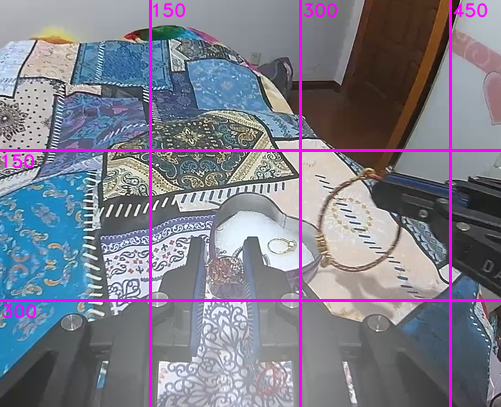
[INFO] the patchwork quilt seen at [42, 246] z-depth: 9 in
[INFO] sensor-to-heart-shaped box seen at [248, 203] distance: 11 in
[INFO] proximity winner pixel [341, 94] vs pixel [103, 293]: pixel [103, 293]
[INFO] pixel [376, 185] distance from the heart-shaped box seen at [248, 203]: 5 in
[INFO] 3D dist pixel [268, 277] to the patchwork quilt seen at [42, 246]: 9 in
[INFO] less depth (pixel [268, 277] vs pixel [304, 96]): pixel [268, 277]
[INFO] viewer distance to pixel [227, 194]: 12 in
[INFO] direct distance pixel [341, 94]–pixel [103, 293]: 92 in
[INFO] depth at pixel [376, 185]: 6 in
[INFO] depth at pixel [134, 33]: 26 in
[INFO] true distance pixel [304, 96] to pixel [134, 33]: 62 in
